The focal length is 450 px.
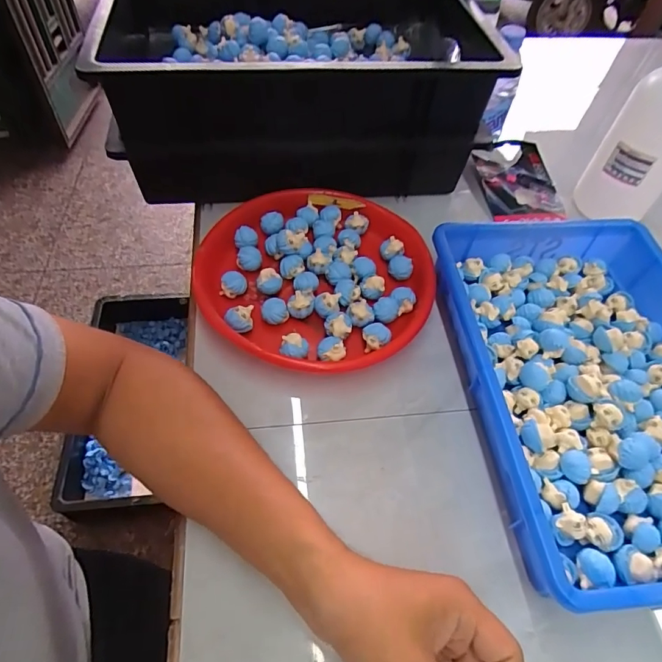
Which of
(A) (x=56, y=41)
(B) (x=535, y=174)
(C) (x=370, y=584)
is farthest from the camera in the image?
(A) (x=56, y=41)

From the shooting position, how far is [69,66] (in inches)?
63.05

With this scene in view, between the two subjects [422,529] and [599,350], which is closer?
[422,529]

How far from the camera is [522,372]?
17.20 inches

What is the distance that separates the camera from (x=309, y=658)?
313 mm

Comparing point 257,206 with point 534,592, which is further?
point 257,206

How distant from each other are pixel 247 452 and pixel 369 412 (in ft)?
0.455

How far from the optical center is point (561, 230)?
52.1cm

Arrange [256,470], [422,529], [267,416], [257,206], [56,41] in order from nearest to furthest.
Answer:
[256,470] → [422,529] → [267,416] → [257,206] → [56,41]

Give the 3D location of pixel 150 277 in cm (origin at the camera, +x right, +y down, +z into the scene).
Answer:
(-57.7, -16.9, 143.2)

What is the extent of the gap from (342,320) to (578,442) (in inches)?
9.32

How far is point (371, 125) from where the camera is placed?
0.515 metres

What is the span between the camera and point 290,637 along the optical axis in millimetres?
318

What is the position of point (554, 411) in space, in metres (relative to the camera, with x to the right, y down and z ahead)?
(0.202, 0.073, 0.417)

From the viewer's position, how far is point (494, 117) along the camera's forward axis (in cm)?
66.6

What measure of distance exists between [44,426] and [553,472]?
0.418m

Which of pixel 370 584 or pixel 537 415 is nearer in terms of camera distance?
pixel 370 584

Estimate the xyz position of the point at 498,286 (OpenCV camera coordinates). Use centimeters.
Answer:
(18.4, -4.9, 50.6)

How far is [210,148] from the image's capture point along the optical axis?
50.3 centimetres

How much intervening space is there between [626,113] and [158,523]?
44.47 inches

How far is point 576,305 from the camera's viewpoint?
0.488 meters

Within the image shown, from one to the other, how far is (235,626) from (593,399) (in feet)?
1.159

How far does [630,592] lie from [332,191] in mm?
469
